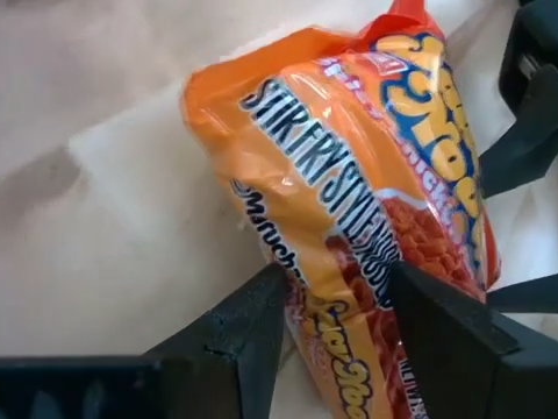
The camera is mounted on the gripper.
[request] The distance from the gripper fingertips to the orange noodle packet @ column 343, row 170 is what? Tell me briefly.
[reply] roughly 3.2 cm
